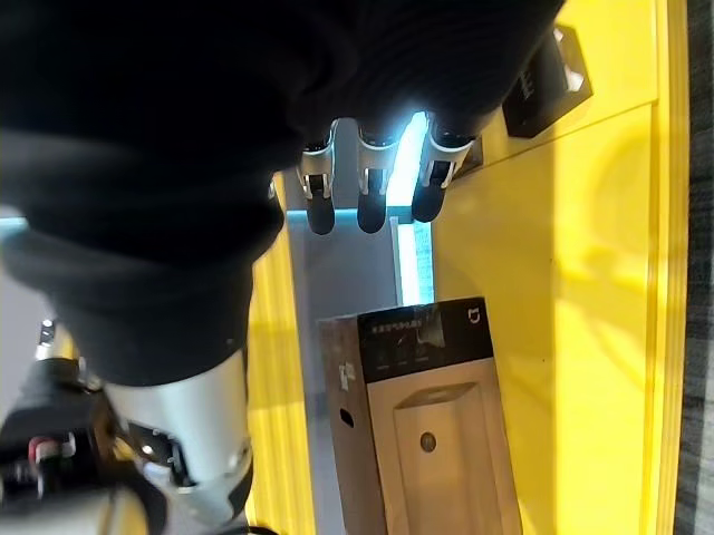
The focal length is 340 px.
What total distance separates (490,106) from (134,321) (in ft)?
0.307

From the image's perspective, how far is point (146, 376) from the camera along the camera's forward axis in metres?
0.076

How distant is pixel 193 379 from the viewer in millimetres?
79

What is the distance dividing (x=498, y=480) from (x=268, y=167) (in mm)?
654

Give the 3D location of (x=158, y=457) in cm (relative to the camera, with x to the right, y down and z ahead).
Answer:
(-5.3, 5.0, 9.4)

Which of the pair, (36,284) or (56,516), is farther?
(56,516)

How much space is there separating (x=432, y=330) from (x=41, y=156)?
52.5 cm

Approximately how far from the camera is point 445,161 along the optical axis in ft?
0.440

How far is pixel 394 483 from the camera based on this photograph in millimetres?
491

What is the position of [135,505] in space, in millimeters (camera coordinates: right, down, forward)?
(-143, 153, 226)

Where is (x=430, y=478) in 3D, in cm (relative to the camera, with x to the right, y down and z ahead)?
(12.6, 30.2, 51.0)

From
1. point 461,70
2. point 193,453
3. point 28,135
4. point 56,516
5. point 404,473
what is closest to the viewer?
point 28,135

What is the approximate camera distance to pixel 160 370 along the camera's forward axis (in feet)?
0.249

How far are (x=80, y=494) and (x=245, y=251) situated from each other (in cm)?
23.5

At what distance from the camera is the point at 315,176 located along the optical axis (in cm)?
13.4

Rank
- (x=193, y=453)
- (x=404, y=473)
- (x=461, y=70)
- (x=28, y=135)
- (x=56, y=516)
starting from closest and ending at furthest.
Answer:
(x=28, y=135)
(x=461, y=70)
(x=193, y=453)
(x=56, y=516)
(x=404, y=473)

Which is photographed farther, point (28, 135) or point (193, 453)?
point (193, 453)

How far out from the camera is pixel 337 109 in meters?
0.071

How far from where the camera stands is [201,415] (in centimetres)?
8.6

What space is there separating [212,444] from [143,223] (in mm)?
81

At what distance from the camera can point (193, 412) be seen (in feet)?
0.276

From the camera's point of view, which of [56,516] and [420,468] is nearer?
[56,516]

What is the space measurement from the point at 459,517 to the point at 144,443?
0.587 m
